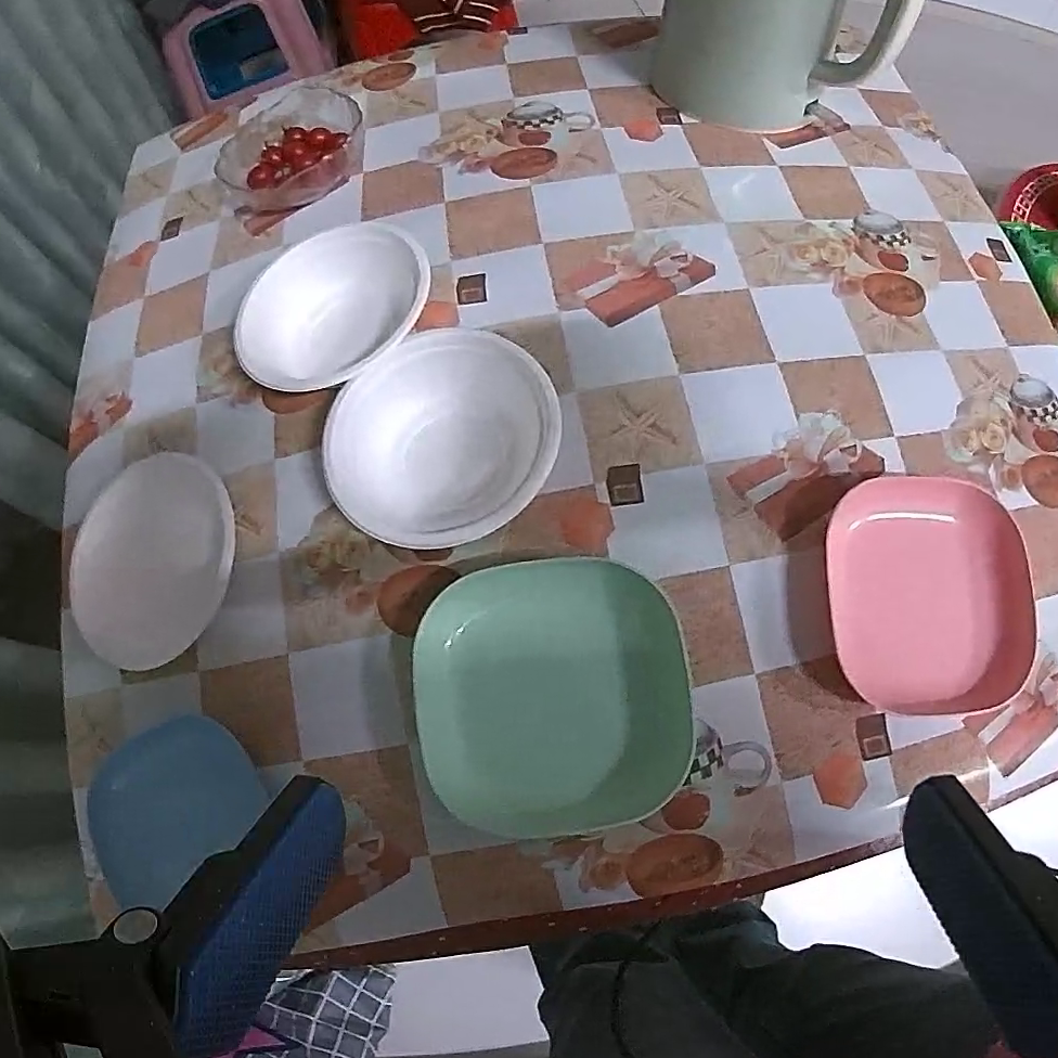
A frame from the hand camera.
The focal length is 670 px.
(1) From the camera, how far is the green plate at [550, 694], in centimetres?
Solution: 36.1 cm
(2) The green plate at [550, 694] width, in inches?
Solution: 5.9 in
